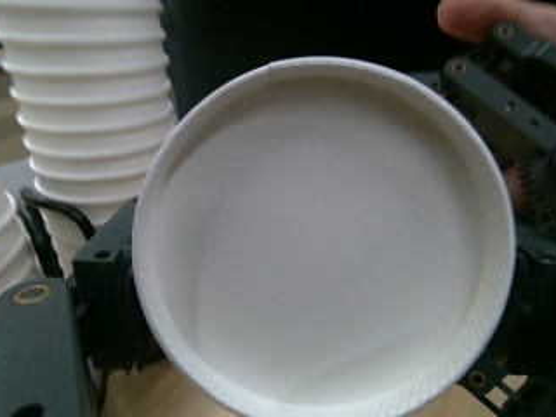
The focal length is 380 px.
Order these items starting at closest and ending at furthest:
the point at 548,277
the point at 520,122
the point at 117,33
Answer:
the point at 548,277 → the point at 520,122 → the point at 117,33

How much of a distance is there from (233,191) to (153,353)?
0.227 meters

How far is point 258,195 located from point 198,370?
0.121 feet

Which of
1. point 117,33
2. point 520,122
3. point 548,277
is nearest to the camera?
point 548,277

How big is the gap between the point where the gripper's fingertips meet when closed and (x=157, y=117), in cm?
13.6

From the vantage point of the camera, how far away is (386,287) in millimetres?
80

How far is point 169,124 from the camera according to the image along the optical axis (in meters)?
0.226

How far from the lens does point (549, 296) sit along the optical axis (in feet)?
0.243

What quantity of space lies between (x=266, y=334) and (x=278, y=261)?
0.052 feet

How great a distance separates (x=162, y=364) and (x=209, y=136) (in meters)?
0.237

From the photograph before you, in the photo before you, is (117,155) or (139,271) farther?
(117,155)

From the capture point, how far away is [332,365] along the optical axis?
7.8 centimetres

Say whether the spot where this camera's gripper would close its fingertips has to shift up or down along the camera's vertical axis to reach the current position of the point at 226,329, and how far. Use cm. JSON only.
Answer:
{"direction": "down", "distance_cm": 1.8}

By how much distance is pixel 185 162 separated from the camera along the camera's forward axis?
77 millimetres

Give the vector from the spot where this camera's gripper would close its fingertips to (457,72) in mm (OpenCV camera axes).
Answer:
(61, -58, 28)

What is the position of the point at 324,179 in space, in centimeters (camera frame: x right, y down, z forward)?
(0.9, -0.6, 7.8)

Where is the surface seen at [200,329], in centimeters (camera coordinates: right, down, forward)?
(-1.6, 2.6, 7.9)

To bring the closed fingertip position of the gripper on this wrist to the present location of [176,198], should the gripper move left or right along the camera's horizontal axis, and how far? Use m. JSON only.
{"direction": "left", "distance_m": 0.027}

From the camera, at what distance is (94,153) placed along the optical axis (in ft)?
0.640

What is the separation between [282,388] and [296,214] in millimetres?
36

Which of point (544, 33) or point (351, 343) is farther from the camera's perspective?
point (544, 33)

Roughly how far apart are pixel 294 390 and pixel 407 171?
0.166 feet

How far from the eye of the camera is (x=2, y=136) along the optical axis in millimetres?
1384

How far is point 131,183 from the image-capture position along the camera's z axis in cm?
21.2

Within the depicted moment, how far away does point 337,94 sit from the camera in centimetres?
7.5

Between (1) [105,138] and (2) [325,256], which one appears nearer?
(2) [325,256]

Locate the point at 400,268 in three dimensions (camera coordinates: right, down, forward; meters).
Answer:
(0.025, 0.012, 0.079)
